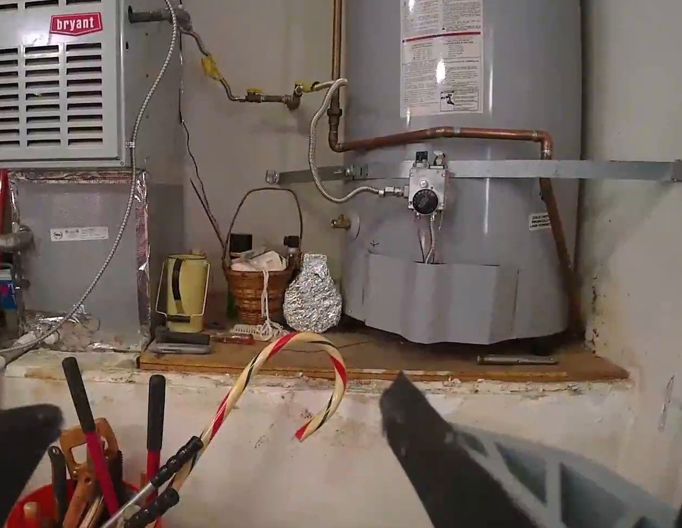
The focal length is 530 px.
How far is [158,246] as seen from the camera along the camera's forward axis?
4.441 ft

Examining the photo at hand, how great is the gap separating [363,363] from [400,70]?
2.280ft

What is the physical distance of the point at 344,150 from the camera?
1.40 m

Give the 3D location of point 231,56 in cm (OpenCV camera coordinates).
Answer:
(-35.2, -71.4, 175.5)

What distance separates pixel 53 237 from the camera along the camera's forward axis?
121.5 centimetres

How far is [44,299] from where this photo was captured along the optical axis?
1.24 meters

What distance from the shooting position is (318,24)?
176.8 centimetres

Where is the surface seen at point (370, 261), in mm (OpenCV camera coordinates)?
(77, -10, 1339)

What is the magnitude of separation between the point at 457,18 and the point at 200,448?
107.4cm

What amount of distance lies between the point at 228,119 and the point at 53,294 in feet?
2.85

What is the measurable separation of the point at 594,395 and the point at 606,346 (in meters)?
0.19

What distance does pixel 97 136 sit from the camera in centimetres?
103.8

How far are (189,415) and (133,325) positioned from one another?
304 mm

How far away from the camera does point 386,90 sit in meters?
1.32

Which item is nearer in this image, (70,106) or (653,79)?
(70,106)

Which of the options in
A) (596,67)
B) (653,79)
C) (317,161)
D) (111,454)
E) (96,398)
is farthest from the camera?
(317,161)

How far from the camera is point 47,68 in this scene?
100.6 cm

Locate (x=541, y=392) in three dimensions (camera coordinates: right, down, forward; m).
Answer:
(0.451, 0.281, 1.233)

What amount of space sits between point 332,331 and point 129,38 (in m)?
0.91

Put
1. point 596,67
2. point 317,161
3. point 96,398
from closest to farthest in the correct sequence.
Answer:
point 96,398
point 596,67
point 317,161

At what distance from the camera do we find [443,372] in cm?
123.1

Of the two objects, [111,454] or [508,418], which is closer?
[111,454]

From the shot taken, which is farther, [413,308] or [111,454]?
[413,308]
